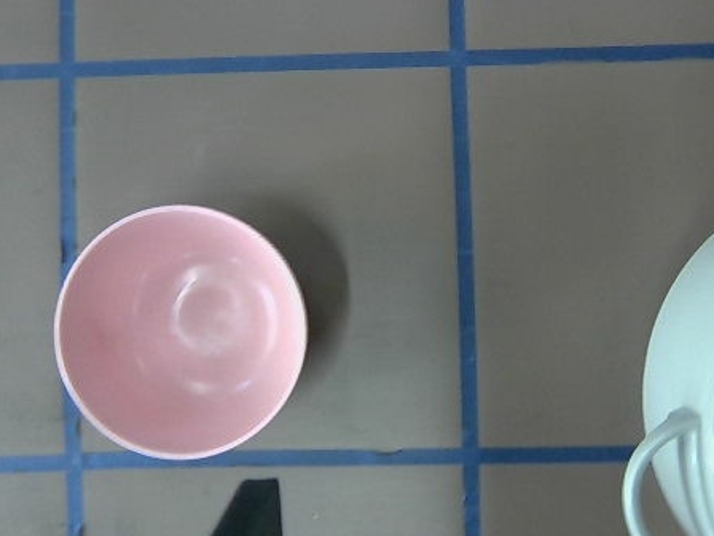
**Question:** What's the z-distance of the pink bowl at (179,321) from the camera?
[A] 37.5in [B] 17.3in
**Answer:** B

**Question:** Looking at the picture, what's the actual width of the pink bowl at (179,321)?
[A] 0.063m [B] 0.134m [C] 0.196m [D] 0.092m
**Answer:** B

